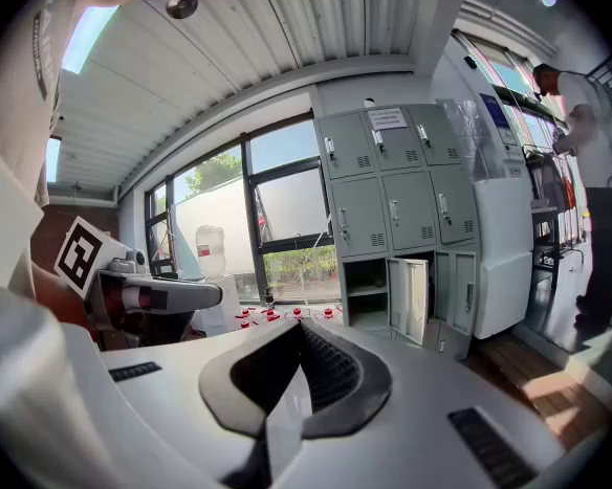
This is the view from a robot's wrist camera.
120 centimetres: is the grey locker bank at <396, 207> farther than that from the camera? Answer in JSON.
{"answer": false}
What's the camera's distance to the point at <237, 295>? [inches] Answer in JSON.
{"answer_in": 58.4}
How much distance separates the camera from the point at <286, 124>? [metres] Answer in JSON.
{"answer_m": 1.640}
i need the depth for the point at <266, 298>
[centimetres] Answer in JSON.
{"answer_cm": 171.2}
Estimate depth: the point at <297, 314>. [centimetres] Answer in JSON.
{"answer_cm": 124.8}
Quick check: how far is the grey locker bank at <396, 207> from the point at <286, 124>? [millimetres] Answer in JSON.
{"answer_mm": 1694}
